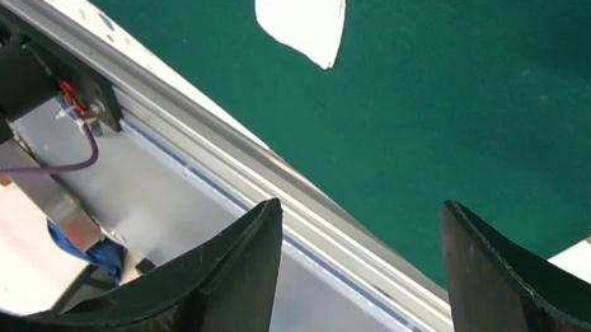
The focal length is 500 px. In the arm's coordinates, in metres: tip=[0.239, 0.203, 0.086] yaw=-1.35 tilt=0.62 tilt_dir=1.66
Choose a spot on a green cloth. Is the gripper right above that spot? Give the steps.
Green cloth: pixel (550, 55)
Spot straight below the gripper: (474, 76)
Offset right in the image ≈ 0.025 m
Offset up in the image ≈ 0.021 m
Image right, in the arm's axes = (cos(yaw), sin(yaw)) = (cos(-1.35), sin(-1.35)) = (0.219, -0.976)
Image up, in the arm's axes = (-sin(yaw), cos(yaw)) = (0.976, 0.219)
Move = offset right × image right + offset up × image up = 0.025 × (0.219, -0.976) + 0.021 × (0.976, 0.219) = (0.026, -0.020) m
Goal = tip + move = (0.239, 0.203) + (0.026, -0.020) = (0.265, 0.183) m
Length of the move = √(0.026² + (-0.020)²) = 0.033 m
Lined up (within 0.02 m)? 0.033 ≥ 0.02, so no
